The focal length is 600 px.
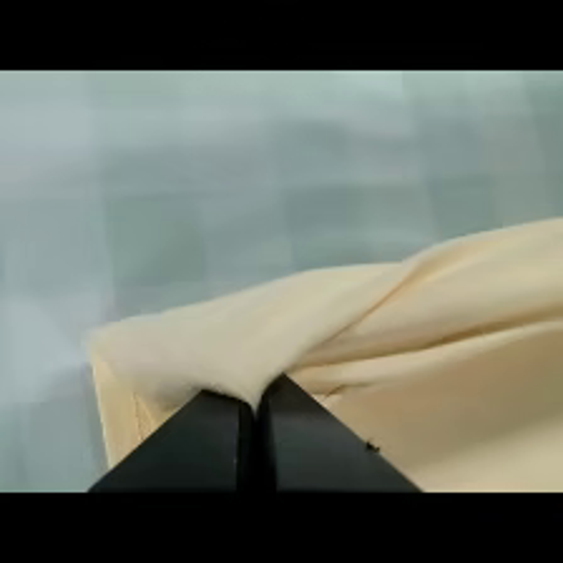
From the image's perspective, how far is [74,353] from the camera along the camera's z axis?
22.9 centimetres

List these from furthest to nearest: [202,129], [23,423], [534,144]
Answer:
[534,144], [202,129], [23,423]

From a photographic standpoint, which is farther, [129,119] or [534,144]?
[534,144]

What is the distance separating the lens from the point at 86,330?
0.232 metres

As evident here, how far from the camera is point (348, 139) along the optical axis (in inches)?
11.38

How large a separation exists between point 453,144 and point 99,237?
0.603ft

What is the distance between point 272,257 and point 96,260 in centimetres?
7.4

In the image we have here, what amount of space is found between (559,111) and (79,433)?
0.985 feet

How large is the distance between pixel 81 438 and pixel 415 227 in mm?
177

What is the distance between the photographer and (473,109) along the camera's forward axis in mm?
317

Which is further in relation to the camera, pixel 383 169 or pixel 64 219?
pixel 383 169

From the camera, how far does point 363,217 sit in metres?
0.282

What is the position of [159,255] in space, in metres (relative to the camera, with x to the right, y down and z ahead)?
(-0.042, -0.015, 0.247)

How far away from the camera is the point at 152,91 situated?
0.263 meters

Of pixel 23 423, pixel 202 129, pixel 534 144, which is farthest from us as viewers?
pixel 534 144

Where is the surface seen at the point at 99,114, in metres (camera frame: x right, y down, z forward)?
(-0.068, -0.074, 0.253)

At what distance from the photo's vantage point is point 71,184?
243 millimetres

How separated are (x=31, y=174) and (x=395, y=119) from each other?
0.174m

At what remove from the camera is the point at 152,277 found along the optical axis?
9.62 inches

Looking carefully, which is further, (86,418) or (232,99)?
(232,99)

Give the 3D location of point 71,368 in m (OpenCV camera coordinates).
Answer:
(-0.072, 0.029, 0.227)

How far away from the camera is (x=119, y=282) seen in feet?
0.787

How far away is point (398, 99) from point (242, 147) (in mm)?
90
